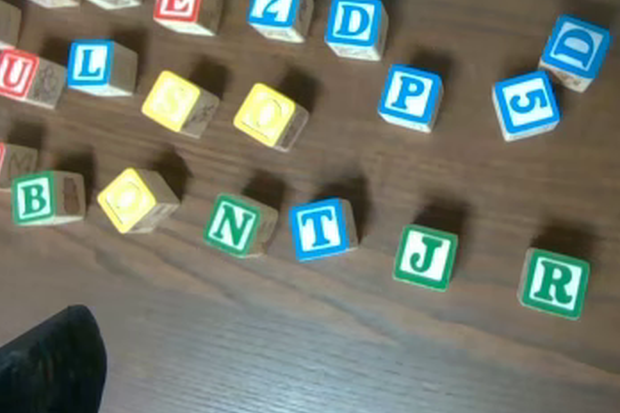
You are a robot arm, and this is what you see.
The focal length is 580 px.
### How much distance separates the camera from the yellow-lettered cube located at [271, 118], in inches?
13.5

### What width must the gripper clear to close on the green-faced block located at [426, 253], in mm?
30

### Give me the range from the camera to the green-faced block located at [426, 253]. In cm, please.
31.3

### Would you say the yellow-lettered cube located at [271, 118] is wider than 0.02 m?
Yes

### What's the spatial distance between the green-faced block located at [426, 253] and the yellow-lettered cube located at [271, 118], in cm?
11.9

